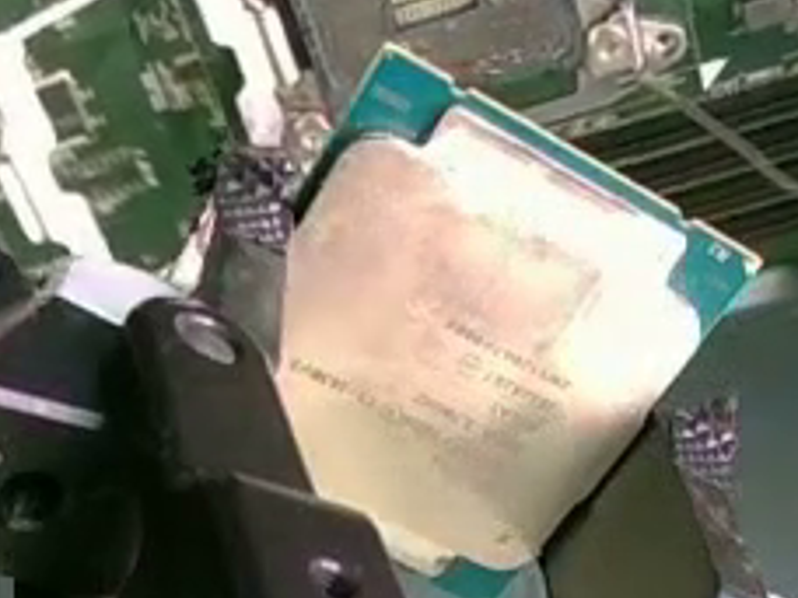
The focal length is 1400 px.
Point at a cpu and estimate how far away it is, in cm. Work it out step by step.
Pixel: (495, 344)
Opposite edges: (292, 238), (632, 439)
Apparent span = √((632 − 292)² + (439 − 238)²) = 395 px
True span ≈ 4.1 cm
Distance = focal length × true span / apparent span = 1400 × 4.1 / 395 = 14.5 cm
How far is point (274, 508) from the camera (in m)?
0.091
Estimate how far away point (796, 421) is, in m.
0.297
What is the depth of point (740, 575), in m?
0.130
